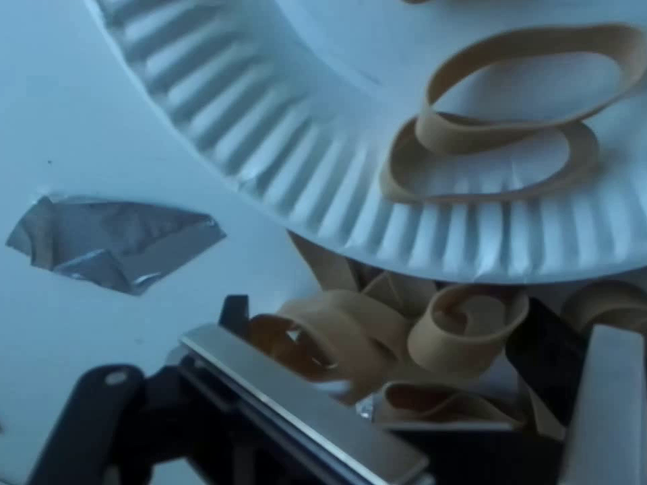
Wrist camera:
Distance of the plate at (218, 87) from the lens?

13.9 centimeters

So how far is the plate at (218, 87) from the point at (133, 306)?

9.1 centimeters

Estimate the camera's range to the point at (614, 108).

14.0 centimeters

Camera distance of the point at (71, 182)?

15.8 centimeters

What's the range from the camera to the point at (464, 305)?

15.3 centimeters

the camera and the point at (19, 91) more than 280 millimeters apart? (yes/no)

no

